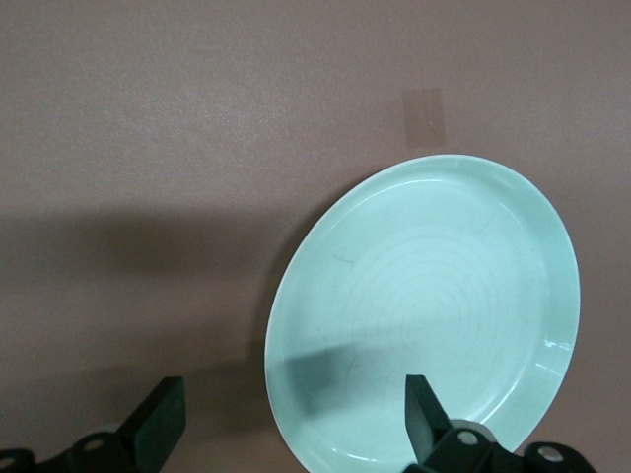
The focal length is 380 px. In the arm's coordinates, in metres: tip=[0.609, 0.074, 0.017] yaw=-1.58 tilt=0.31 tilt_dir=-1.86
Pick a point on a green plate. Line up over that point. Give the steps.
Green plate: at (437, 273)
Spot straight below the gripper: (285, 366)
Error right in the image: about 0.086 m
Error up in the image: about 0.035 m
Image right, in the arm's axes = (cos(yaw), sin(yaw)) = (cos(-1.58), sin(-1.58)) = (-0.009, -1.000)
Image up, in the arm's axes = (-sin(yaw), cos(yaw)) = (1.000, -0.009)
Move = error right * image right + error up * image up = 0.086 * (-0.009, -1.000) + 0.035 * (1.000, -0.009) = (0.034, -0.086) m
New position = tip + move = (0.609, 0.074) + (0.034, -0.086) = (0.643, -0.012) m
Length of the move = sqrt(0.034^2 + (-0.086)^2) = 0.092 m
Lined up before the move (within 0.02 m)? 0.092 >= 0.02, so no
